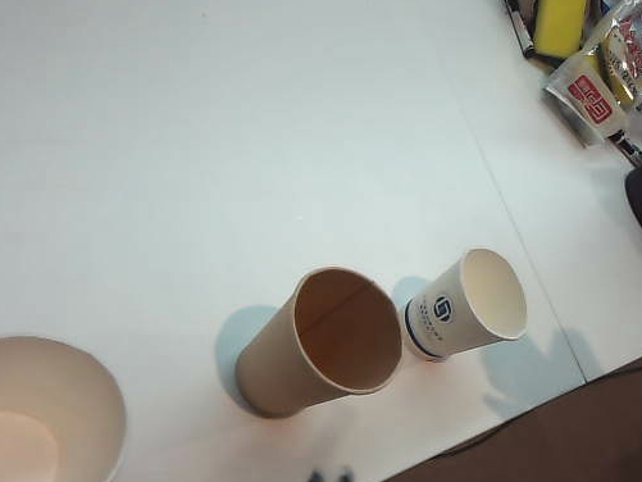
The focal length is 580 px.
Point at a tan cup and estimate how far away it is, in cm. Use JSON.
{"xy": [323, 340], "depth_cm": 38.0}
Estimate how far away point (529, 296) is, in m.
0.607
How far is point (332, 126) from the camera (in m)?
0.528
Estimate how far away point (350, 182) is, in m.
0.511
